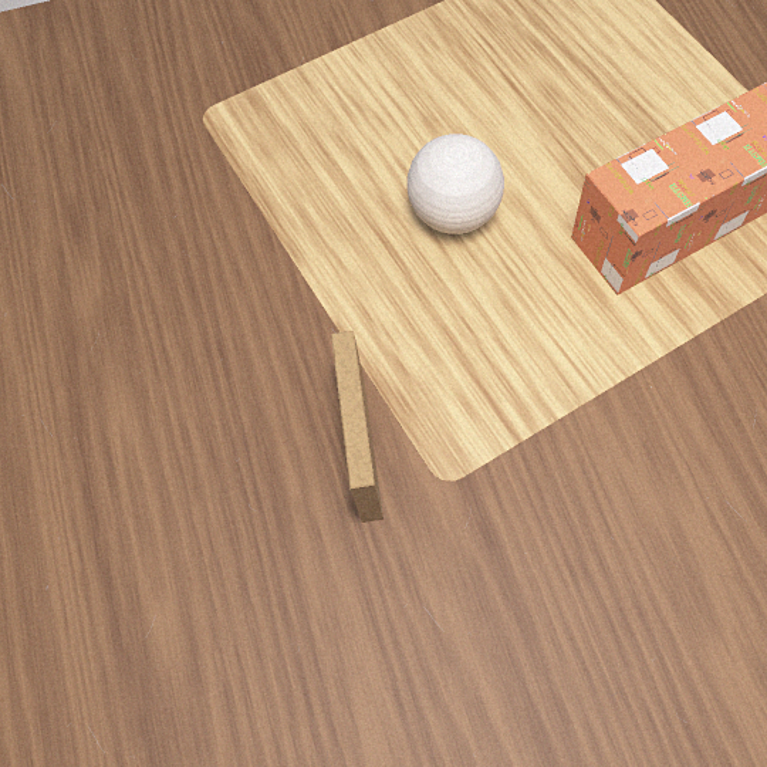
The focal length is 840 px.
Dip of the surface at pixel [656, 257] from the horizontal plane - 90 degrees
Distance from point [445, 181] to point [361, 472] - 21cm
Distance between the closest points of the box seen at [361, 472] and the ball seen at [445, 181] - 11cm
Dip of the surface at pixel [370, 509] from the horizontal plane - 90 degrees
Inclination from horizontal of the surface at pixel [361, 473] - 0 degrees
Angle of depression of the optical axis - 65 degrees
